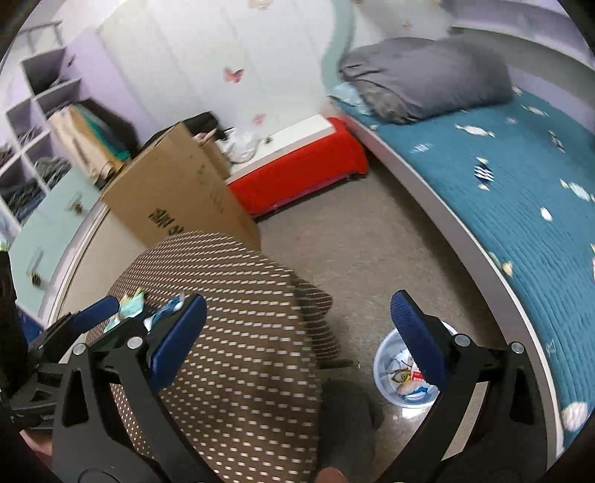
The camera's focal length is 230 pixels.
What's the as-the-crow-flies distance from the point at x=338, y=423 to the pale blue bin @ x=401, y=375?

about 502 millimeters

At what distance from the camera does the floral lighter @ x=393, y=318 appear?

I can't see the floral lighter here.

